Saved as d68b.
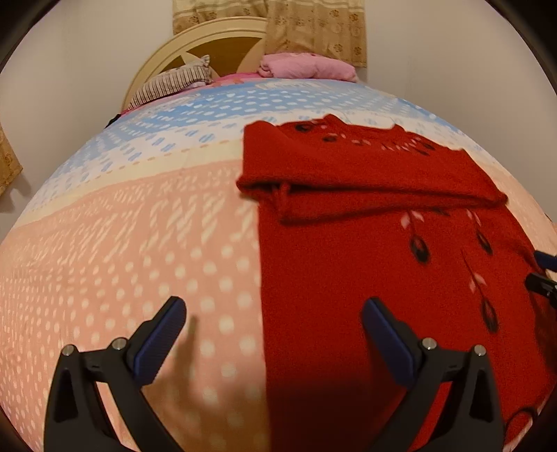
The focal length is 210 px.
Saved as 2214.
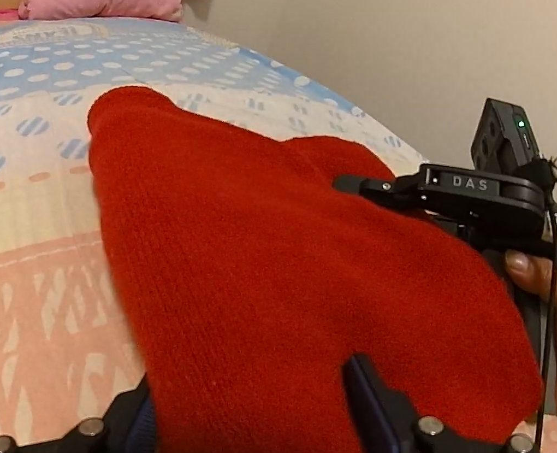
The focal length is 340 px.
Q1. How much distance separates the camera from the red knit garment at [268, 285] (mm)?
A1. 133 mm.

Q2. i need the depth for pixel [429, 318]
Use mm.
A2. 148 mm.

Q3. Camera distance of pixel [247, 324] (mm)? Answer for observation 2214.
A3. 116 mm.

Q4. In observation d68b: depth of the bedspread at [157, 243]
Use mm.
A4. 171 mm.

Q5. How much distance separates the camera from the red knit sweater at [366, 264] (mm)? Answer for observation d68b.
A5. 135 mm.

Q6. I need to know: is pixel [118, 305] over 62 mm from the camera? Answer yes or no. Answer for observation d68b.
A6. Yes.

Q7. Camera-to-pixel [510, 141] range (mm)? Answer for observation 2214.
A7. 206 mm.

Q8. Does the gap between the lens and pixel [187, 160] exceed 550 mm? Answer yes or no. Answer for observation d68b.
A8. No.

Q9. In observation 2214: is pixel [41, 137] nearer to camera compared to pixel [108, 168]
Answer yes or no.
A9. No.

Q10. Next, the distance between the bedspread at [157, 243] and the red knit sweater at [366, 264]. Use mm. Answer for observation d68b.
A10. 170 mm.

